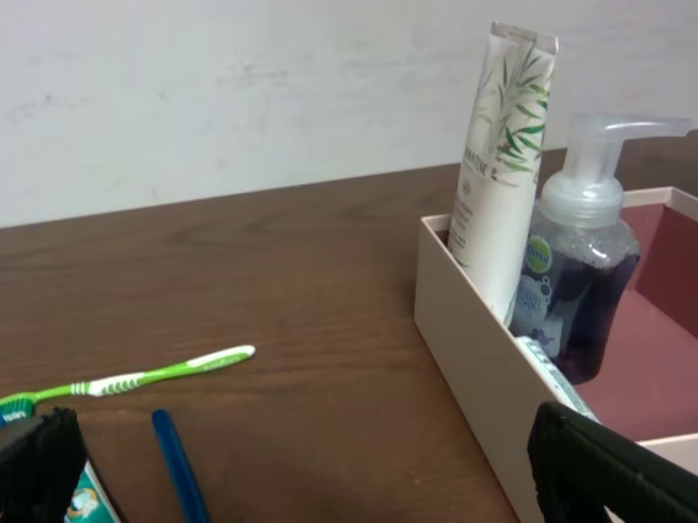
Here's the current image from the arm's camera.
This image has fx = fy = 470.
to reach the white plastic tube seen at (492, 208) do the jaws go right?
Yes.

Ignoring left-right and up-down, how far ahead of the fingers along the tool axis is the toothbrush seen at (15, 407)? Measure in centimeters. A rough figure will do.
17 centimeters or so.

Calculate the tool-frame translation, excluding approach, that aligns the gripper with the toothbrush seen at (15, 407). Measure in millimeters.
Go 188 millimeters left and 154 millimeters down.

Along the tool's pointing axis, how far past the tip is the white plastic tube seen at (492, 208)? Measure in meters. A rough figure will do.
Around 0.18 meters to go.

